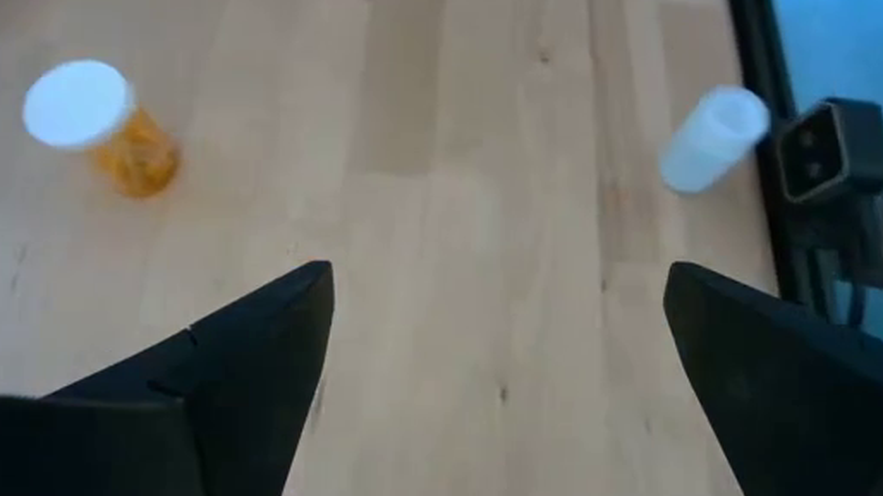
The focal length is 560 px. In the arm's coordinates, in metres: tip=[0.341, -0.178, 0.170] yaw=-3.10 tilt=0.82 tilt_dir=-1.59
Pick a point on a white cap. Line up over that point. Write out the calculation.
White cap: at (102, 131)
Going straight down, the gripper lands at: (443, 405)
Offset right in the picture ~ -0.158 m
Offset up in the picture ~ 0.107 m
Picture right, in the arm's axes = (cos(yaw), sin(yaw)) = (cos(-3.10), sin(-3.10)) = (-0.999, -0.042)
Picture up, in the arm's axes = (-sin(yaw), cos(yaw)) = (0.042, -0.999)
Move = offset right * picture right + offset up * picture up = -0.158 * (-0.999, -0.042) + 0.107 * (0.042, -0.999) = (0.162, -0.100) m
New position = tip + move = (0.341, -0.178) + (0.162, -0.100) = (0.503, -0.278) m
Length of the move = sqrt(0.162**2 + (-0.100)**2) = 0.190 m
Lined up before moving (within 0.02 m)? 0.190 >= 0.02, so no
